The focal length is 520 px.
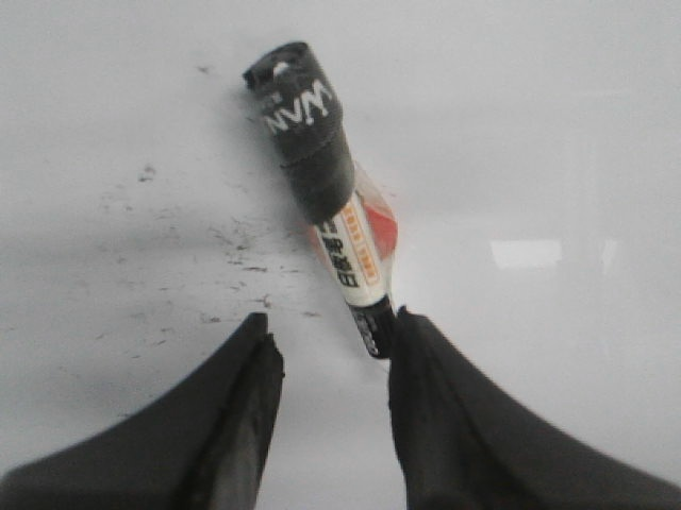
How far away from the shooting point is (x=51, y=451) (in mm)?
263

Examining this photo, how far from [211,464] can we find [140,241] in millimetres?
131

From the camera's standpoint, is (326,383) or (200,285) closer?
(200,285)

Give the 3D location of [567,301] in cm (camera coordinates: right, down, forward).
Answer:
(8.7, 2.7, 20.2)

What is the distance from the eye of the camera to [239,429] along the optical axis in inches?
3.33

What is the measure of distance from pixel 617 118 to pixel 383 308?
3.59 inches

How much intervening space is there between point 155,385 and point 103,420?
4.0cm

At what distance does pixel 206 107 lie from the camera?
154mm

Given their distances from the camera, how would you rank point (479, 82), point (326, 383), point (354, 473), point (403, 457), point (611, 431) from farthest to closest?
point (354, 473) > point (611, 431) > point (326, 383) > point (479, 82) > point (403, 457)

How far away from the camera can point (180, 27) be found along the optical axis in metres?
0.139

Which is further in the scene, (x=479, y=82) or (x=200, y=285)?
(x=200, y=285)

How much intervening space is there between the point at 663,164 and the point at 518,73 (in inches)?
2.33

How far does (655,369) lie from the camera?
0.227 metres

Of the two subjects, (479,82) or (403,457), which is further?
(479,82)

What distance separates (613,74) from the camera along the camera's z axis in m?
0.147

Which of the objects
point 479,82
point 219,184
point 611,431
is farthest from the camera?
point 611,431

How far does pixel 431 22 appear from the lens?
138 millimetres

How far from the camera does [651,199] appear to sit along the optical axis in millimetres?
173

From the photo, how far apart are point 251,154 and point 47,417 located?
0.177 metres

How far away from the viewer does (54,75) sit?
14.7cm

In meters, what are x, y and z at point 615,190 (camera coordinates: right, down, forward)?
(0.089, -0.013, 0.171)

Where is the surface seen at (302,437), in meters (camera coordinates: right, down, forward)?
(-0.019, 0.101, 0.256)

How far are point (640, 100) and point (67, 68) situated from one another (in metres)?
0.163
